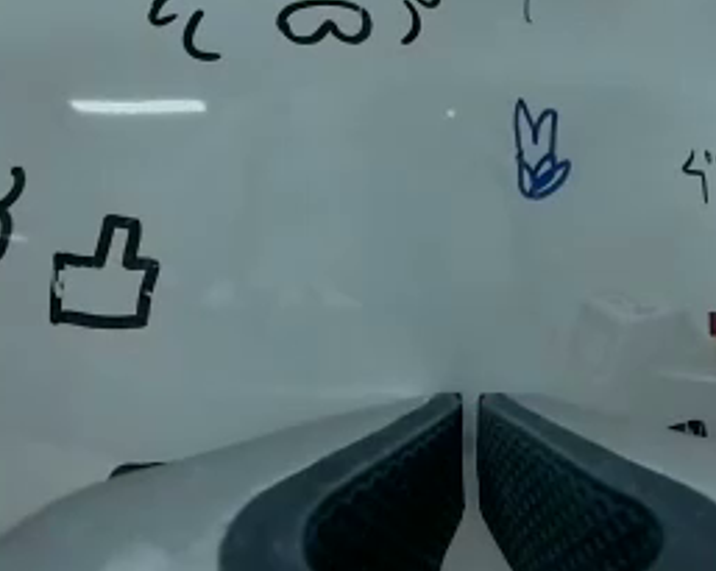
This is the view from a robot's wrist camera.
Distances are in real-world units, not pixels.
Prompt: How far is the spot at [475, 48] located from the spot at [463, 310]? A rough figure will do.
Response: 90 mm

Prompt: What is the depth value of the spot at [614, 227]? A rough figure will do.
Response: 135 mm

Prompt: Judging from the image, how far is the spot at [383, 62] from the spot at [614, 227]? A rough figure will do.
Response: 102 mm

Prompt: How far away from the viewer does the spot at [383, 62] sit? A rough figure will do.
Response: 117 mm

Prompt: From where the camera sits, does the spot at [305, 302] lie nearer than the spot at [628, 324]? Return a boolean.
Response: true

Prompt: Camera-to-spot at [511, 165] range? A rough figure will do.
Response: 126 mm

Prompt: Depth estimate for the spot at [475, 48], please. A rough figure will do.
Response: 126 mm

